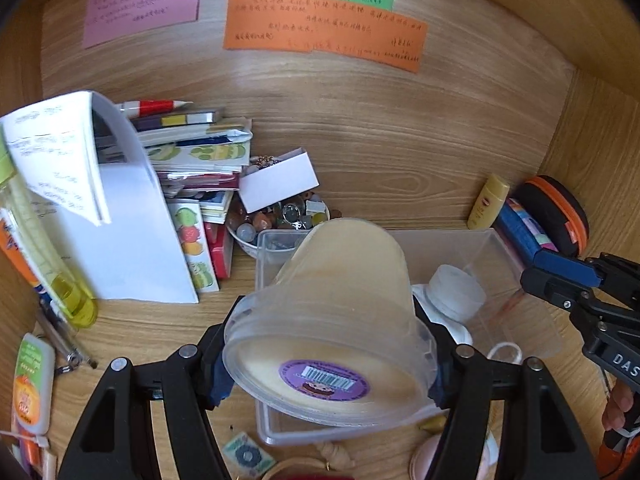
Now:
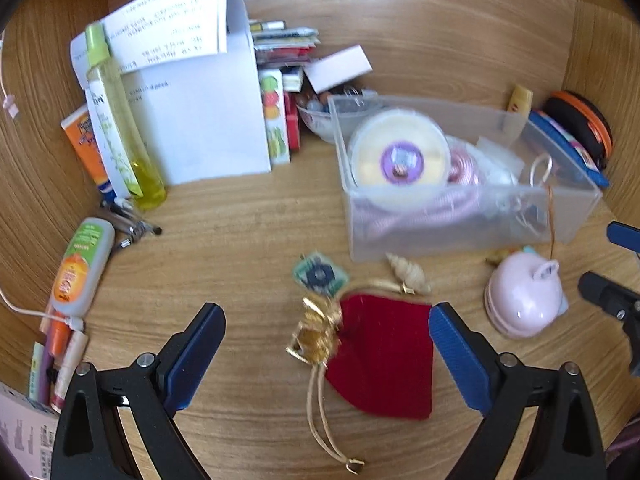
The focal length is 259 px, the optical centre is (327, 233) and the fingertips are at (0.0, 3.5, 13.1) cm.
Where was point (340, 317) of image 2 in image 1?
out of view
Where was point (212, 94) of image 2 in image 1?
[123, 227]
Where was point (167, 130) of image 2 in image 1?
[87, 247]
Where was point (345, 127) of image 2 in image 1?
[279, 260]
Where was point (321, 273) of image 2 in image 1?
[249, 455]
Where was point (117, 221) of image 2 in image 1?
[55, 340]
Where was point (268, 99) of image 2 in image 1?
[187, 233]
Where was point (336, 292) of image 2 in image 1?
[263, 475]
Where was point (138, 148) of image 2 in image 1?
[58, 272]
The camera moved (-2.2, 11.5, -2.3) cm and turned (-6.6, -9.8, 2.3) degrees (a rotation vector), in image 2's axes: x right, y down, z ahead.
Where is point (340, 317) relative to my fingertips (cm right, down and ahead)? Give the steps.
Match in image 1: out of view, so can't triangulate
Estimated depth ≈ 13.6 cm
Right of the camera = (x - centre x) · depth / focal length = (340 - 327) · 13.6 / 259 = 0.7 cm
Down from the camera = (y - centre y) · depth / focal length = (317 - 233) · 13.6 / 259 = 4.4 cm
Offset = (right, down, depth) - fingertips = (0.7, 4.4, 13.6) - (0.0, 3.5, 13.1) = (0.7, 0.9, 0.5) cm
Between the fingers? maybe
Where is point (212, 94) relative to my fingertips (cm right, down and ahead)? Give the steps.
Match in image 1: (123, 227)
Lens distortion: too large to triangulate
Estimated depth ≈ 20.4 cm
Right of the camera ≈ -11.0 cm
Down from the camera ≈ -13.3 cm
Offset = (right, down, depth) - fingertips = (-11.0, -13.3, 20.4) - (0.0, 3.5, 13.1) = (-11.0, -16.8, 7.3) cm
Between the fingers? no
